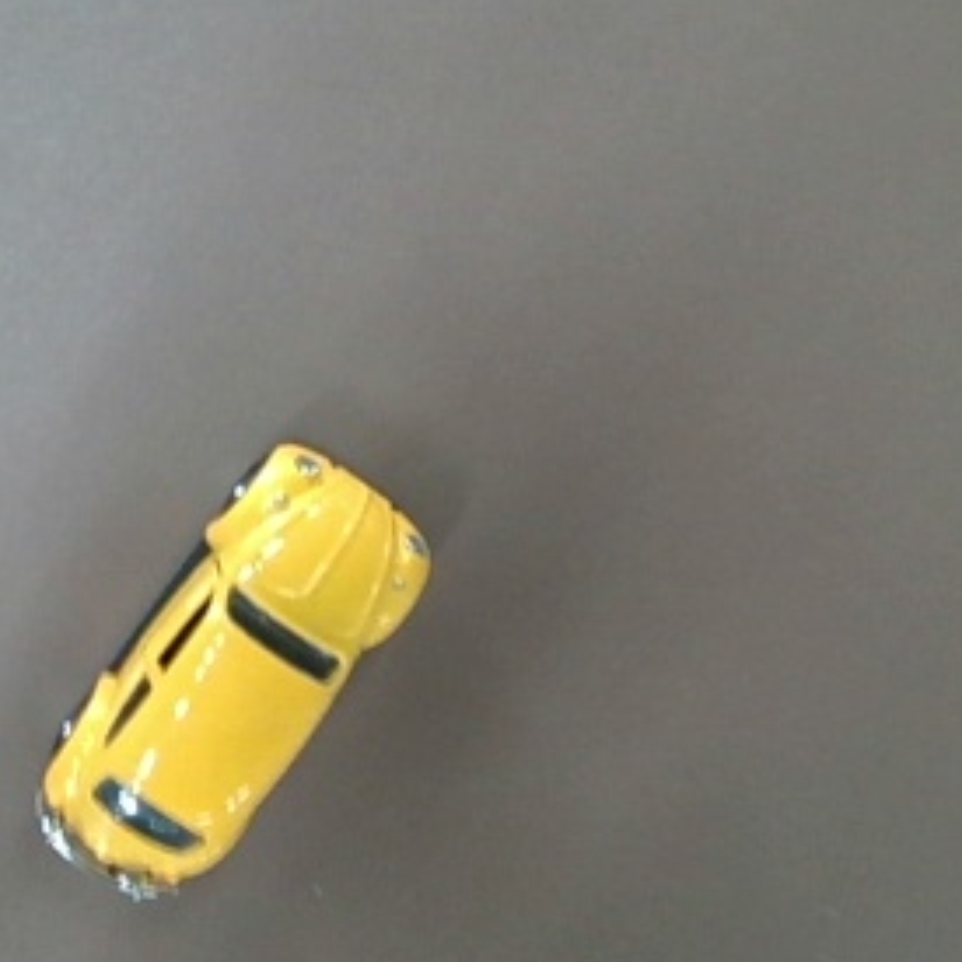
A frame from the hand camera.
Operator: Quick one: depth of the car? Give it in metres.
Robot: 0.293m
Operator: The car: how long? Give it in metres.
Robot: 0.108m
Operator: Can you estimate how wide the car actually is? Give it in metres.
Robot: 0.045m
